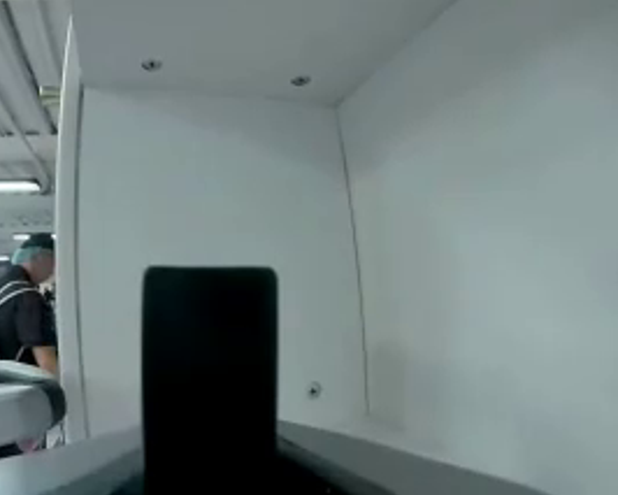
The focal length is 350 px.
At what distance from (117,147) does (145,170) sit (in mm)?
30

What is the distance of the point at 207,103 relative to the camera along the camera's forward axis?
0.926 ft

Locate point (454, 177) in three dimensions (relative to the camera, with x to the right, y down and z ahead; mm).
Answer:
(99, -47, 238)

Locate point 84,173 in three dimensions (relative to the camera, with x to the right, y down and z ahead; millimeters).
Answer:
(-169, -59, 230)

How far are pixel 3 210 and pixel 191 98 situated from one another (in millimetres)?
3689

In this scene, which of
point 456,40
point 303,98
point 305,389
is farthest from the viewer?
point 303,98

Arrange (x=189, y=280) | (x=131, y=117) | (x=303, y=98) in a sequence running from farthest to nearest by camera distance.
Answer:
1. (x=303, y=98)
2. (x=131, y=117)
3. (x=189, y=280)

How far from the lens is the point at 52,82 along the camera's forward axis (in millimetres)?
1921

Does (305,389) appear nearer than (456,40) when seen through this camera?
No

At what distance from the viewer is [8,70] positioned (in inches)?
64.56

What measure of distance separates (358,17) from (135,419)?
331 mm

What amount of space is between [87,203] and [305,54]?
20.5cm

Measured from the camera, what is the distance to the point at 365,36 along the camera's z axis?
9.59 inches

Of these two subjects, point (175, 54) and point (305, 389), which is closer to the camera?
point (175, 54)

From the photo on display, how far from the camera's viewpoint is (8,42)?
4.648 feet

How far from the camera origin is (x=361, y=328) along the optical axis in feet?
1.04

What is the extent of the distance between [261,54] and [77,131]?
0.512 feet

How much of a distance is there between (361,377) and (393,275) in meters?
0.10

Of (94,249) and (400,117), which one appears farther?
(400,117)

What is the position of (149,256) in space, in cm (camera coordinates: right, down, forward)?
(-11.9, 0.7, 24.5)

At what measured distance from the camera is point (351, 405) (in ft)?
1.00

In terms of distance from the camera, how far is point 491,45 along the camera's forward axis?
0.20 meters

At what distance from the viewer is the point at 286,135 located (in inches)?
12.23
